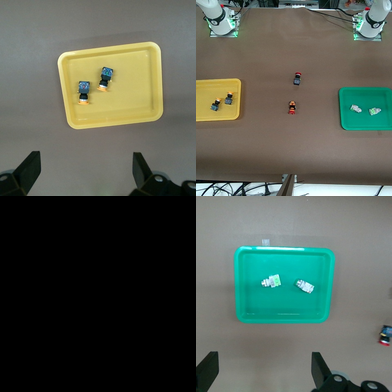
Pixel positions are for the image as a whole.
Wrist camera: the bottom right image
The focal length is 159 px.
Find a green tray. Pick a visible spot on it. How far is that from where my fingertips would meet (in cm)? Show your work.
Where the fingertips would meet: pixel (265, 355), depth ≈ 16.4 cm
Green tray: pixel (242, 314), depth ≈ 55.6 cm
Ahead = object depth - fingertip depth = 55.6 - 16.4 = 39.2 cm
Right of the fingertips ≈ -10.8 cm
Down from the fingertips ≈ 0.4 cm
Total distance = √(ahead² + right² + down²) = √(39.2² + (-10.8)² + 0.4²) = 40.7 cm
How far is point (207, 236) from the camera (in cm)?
51.0
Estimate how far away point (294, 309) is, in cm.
58.9
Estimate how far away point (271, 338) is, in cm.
61.4
